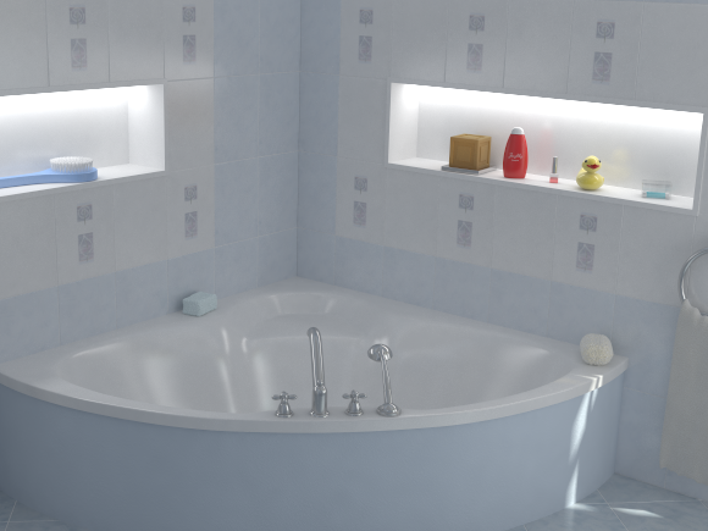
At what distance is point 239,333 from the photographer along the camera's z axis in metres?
4.17

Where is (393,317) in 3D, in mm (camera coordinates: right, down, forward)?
(155, 206, 4238)

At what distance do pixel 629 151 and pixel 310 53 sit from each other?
1.38 meters

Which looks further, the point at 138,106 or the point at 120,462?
the point at 138,106

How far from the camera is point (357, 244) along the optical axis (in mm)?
4495

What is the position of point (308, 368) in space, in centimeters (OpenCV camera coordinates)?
(-18, 40, 422)

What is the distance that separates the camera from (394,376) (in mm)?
4139

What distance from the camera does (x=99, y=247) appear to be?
151 inches

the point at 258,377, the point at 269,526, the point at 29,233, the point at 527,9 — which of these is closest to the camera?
the point at 269,526

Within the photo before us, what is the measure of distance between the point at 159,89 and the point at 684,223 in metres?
1.91

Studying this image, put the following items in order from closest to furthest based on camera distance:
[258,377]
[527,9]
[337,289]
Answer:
[527,9] → [258,377] → [337,289]

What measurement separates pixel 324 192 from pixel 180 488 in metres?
1.65

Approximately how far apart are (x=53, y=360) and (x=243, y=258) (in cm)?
105

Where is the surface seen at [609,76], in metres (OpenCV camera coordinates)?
(0.87, -0.64, 3.68)

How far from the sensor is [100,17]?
3651 millimetres

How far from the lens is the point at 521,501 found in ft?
11.6

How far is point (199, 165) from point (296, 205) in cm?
62

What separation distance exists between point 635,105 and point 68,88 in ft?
6.20

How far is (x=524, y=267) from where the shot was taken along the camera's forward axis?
4.02m

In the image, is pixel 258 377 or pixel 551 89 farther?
pixel 258 377

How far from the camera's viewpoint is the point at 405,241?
4338mm

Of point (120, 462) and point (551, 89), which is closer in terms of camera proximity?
point (120, 462)

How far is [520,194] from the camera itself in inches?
157
